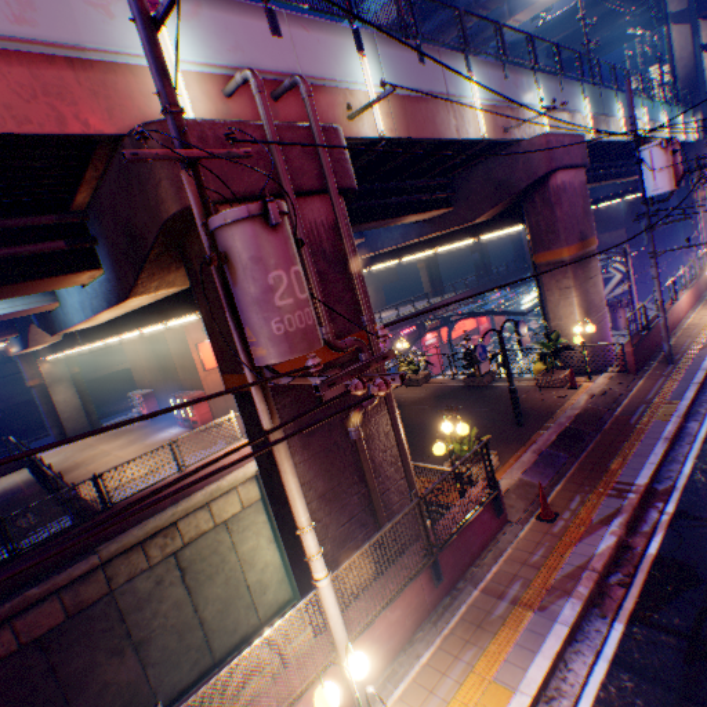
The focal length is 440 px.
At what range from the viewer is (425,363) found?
2390 centimetres

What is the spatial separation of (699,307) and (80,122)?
2700 cm

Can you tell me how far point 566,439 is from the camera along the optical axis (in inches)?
497

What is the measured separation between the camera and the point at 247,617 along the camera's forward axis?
17016mm

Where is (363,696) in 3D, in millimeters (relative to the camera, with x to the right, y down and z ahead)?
(153, 5032, 6502)

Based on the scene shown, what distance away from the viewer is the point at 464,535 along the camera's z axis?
8.86m

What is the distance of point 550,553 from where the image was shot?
873cm

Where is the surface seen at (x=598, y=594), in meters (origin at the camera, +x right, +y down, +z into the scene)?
(4.30, 4.22, 7.73)

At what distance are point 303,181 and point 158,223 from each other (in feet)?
9.00

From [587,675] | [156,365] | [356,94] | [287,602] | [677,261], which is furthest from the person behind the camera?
[677,261]

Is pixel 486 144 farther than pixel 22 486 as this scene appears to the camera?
No

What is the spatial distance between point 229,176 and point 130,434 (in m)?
26.3

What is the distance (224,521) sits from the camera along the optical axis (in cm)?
1659

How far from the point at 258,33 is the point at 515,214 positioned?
13070mm

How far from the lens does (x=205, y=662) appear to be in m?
15.8

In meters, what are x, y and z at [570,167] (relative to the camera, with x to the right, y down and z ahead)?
(8.38, -7.16, 16.94)

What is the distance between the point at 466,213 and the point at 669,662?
1595 centimetres

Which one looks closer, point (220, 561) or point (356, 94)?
point (356, 94)

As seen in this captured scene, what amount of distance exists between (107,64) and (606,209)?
5729 cm

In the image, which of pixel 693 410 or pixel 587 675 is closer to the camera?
pixel 587 675

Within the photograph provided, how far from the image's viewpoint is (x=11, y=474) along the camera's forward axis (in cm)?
2699

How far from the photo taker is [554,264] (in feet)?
56.6

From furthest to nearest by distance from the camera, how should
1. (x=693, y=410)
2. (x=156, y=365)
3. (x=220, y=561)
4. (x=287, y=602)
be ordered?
1. (x=156, y=365)
2. (x=287, y=602)
3. (x=220, y=561)
4. (x=693, y=410)
